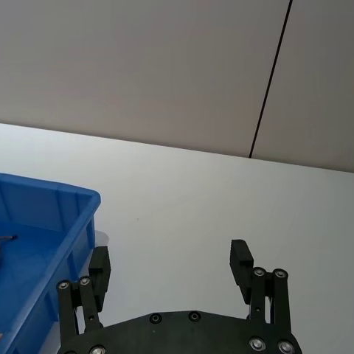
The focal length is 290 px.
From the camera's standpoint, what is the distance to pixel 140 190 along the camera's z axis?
0.451 metres

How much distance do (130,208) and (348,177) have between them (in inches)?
15.28

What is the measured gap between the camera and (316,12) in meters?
0.426

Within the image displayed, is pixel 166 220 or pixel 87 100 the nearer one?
pixel 166 220

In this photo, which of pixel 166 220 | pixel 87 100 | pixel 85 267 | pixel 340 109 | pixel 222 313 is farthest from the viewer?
pixel 87 100

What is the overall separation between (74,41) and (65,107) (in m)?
0.127

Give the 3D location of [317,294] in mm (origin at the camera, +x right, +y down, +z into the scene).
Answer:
(156, 130, 330)

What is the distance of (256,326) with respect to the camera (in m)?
0.110

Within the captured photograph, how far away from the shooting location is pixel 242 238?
1.276ft

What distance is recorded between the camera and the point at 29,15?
1.561 ft

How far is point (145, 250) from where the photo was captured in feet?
1.172

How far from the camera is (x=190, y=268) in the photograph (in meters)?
0.342

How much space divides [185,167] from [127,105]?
0.163m

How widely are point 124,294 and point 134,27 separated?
40.2 centimetres

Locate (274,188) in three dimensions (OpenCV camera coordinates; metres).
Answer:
(0.158, 0.019, 0.484)

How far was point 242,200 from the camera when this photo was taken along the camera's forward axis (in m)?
0.453

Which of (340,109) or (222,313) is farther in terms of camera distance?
(340,109)

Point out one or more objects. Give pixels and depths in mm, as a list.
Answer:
- box (78, 222): 283 mm
